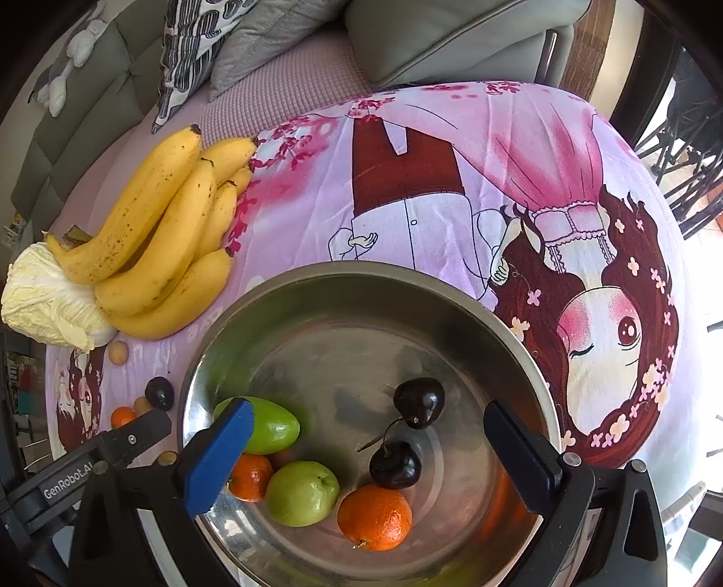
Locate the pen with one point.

not in view

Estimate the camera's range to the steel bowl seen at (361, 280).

~144 mm

